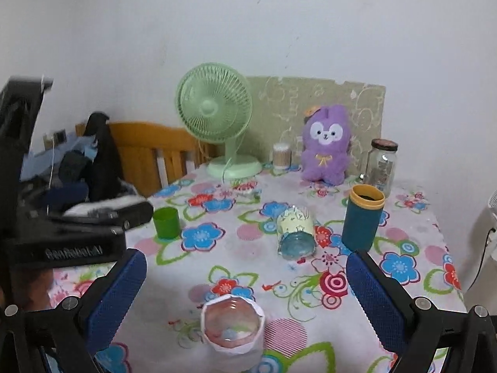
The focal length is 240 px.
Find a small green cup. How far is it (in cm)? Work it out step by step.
Location: (165, 222)
Edge pixels: (154, 227), (180, 220)
Apparent size = √((180 − 154)² + (227 − 220)²) = 27 px
True size ≈ 5.0 cm
Distance = focal length × true size / apparent size = 240 × 5.0 / 27 = 44.4 cm
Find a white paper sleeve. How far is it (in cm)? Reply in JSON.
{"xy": [232, 334], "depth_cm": 25.4}
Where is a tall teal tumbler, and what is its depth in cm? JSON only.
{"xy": [363, 217], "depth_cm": 34.8}
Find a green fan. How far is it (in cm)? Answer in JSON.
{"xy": [214, 110], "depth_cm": 57.9}
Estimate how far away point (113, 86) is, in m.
0.966
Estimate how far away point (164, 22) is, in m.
0.748
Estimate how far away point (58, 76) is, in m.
1.132
